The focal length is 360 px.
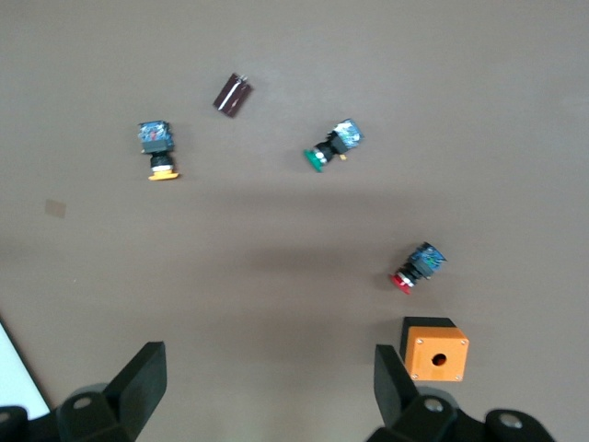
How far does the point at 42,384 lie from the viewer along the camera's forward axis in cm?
60.4

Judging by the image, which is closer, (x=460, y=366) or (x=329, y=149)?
(x=329, y=149)

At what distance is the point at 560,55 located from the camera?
1.573 feet

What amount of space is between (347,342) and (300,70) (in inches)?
16.65

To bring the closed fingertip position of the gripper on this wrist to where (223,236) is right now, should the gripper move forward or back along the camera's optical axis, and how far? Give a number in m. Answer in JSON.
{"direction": "forward", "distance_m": 0.378}

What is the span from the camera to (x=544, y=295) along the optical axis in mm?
562

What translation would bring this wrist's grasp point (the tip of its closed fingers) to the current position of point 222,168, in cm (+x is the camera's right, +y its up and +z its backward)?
(-9.8, 13.9, -35.4)

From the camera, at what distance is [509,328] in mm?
576

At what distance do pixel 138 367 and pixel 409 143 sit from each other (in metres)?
0.469

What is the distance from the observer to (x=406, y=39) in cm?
47.5

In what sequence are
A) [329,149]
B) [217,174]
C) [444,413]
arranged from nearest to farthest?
[444,413]
[329,149]
[217,174]

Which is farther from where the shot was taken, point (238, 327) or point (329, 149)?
point (238, 327)

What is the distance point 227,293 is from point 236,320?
4.9 centimetres

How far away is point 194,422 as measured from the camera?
2.034 feet

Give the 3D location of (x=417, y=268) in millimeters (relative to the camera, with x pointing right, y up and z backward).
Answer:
(178, -68, -526)

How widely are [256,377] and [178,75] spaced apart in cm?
48.5

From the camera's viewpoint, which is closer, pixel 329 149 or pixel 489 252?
pixel 329 149

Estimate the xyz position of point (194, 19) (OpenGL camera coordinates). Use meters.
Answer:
(-0.136, 0.270, -0.471)

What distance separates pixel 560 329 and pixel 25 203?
2.839 ft

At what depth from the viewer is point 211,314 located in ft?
1.877

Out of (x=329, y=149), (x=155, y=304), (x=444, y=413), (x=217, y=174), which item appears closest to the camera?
(x=444, y=413)

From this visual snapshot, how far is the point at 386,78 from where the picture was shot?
0.487 metres

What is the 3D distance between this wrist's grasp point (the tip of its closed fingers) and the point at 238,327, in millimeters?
436

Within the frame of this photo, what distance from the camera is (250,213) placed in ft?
1.749

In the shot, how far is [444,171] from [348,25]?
243mm

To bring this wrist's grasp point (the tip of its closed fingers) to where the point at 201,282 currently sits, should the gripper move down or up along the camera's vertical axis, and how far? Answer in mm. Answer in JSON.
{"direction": "down", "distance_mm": 34}

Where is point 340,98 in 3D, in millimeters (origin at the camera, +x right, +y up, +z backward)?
(60, 173, -494)
